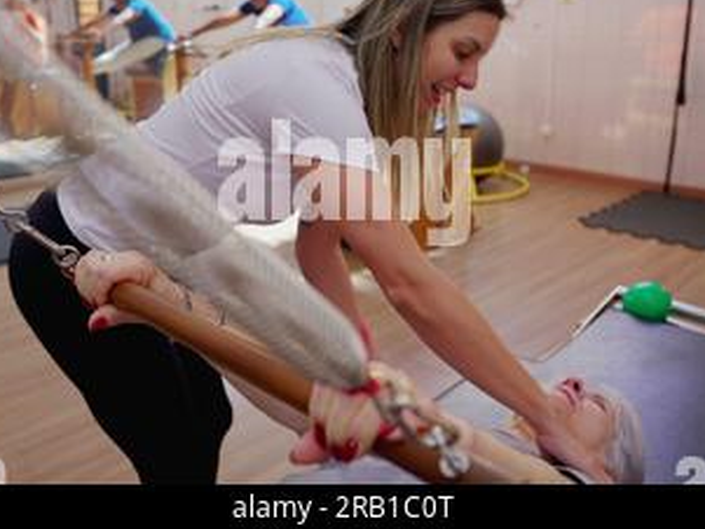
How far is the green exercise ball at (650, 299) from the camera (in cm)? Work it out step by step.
Edge pixels: (620, 300), (673, 300)
True size ≈ 15.5 cm
Size in pixels = 673 − 620 = 53 px
Focal length ≈ 720 px
Depth = focal length × true size / size in pixels = 720 × 15.5 / 53 = 210.6 cm
